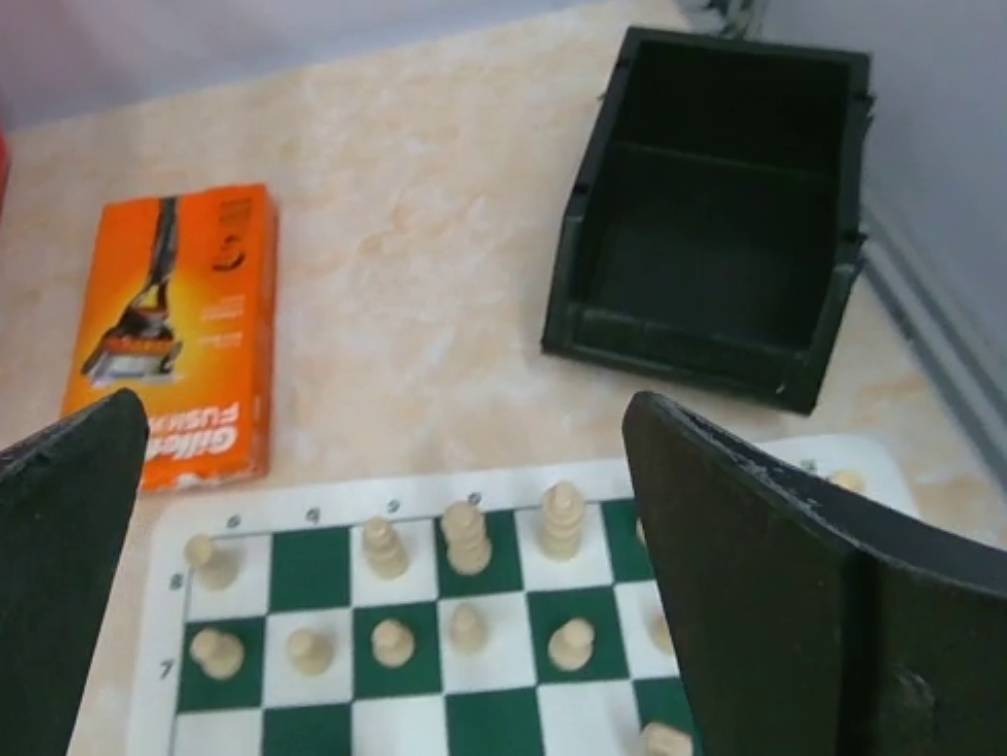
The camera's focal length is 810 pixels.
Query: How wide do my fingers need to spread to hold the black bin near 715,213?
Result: 4.7 inches
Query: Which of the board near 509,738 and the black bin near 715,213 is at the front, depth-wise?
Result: the board
